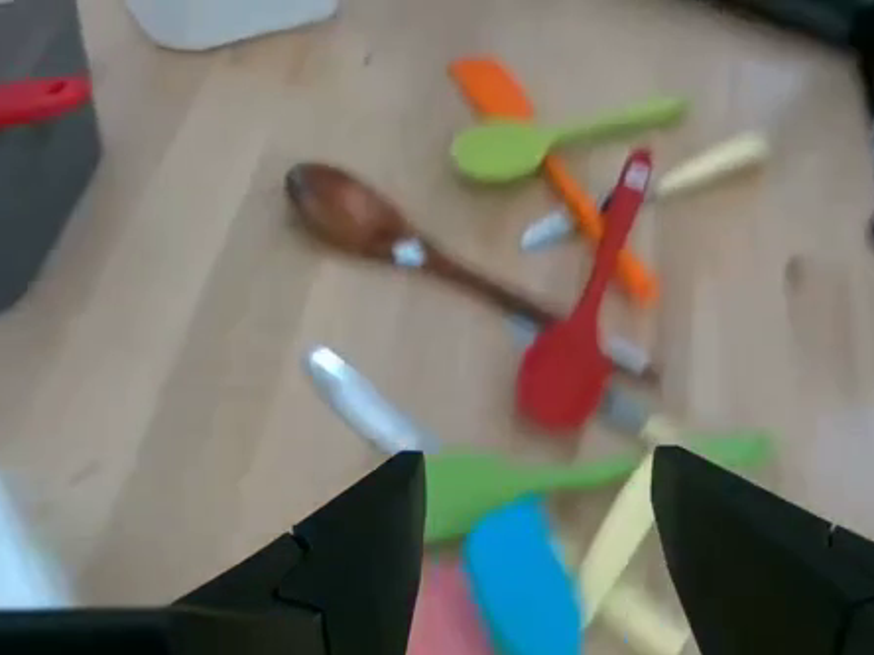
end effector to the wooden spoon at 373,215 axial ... 0.247 m
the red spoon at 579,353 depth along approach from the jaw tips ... 0.207 m
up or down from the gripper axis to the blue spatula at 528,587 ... down
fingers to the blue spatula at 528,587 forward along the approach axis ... 0.106 m
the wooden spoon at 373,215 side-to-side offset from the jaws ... 0.065 m to the left
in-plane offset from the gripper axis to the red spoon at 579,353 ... 0.041 m to the right, 0.052 m down
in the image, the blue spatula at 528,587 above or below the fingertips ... below
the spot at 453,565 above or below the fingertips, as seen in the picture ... below
